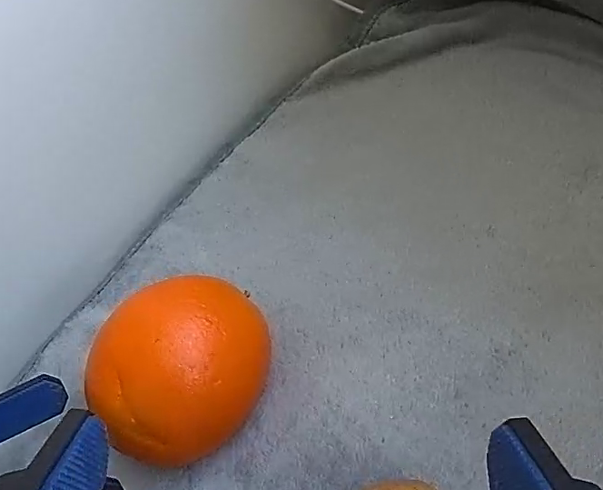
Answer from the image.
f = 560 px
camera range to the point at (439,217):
22.6 cm
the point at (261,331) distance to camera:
20.5 cm
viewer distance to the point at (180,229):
28.9 cm
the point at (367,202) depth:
24.7 cm
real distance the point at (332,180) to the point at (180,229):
8.5 cm
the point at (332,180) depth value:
26.3 cm
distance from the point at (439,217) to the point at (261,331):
8.6 cm
